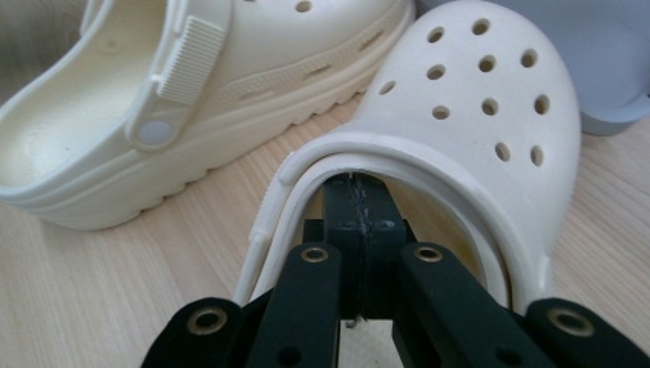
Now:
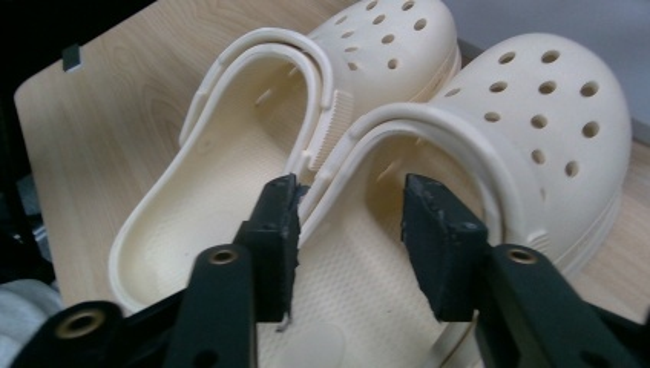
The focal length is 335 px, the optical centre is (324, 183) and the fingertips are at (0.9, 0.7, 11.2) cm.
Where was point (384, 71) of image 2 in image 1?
[290, 11]
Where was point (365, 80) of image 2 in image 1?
[262, 16]
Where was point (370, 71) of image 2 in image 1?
[271, 7]
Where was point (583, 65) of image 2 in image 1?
[516, 31]
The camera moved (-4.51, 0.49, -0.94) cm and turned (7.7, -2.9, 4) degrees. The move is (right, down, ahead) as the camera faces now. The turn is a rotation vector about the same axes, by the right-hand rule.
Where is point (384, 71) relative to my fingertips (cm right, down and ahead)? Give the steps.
In image 1: (290, 11)
Lens distortion: small
With the camera's turn undone = (290, 11) rotated by (-7.7, 2.9, -4) degrees = (299, 67)
Disparity in x = 299 - 384 = -85 px
Pixels from centre = 299 - 324 = -25 px
Depth = (focal length * move right - pixels from centre * move ahead) / disparity = (335 * (-4.51) - (-25) * (-0.94)) / (-85) = (-1510.85 - 23.5) / (-85) = -1534.35 / (-85) = 18.1 cm
Right of the camera = (x - centre x) * depth / focal length = (384 - 324) * 18.1 / 335 = 3.2 cm
Down from the camera = (y - centre y) * depth / focal length = (71 - 183) * 18.1 / 335 = -6.1 cm
Offset = (right, down, depth) - fingertips = (3.2, -6.1, 18.1) - (0.9, 0.7, 11.2) = (2.3, -6.8, 6.9) cm
Between the fingers? no
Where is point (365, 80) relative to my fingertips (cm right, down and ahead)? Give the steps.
In image 1: (262, 16)
Lens distortion: small
With the camera's turn undone = (262, 16) rotated by (-7.7, 2.9, -4) degrees = (273, 74)
Disparity in x = 273 - 365 = -92 px
Pixels from centre = 273 - 324 = -51 px
Depth = (focal length * move right - pixels from centre * move ahead) / disparity = (335 * (-4.51) - (-51) * (-0.94)) / (-92) = (-1510.85 - 47.94) / (-92) = -1558.79 / (-92) = 16.9 cm
Right of the camera = (x - centre x) * depth / focal length = (365 - 324) * 16.9 / 335 = 2.1 cm
Down from the camera = (y - centre y) * depth / focal length = (80 - 183) * 16.9 / 335 = -5.2 cm
Offset = (right, down, depth) - fingertips = (2.1, -5.2, 16.9) - (0.9, 0.7, 11.2) = (1.2, -5.9, 5.7) cm
Between the fingers? no
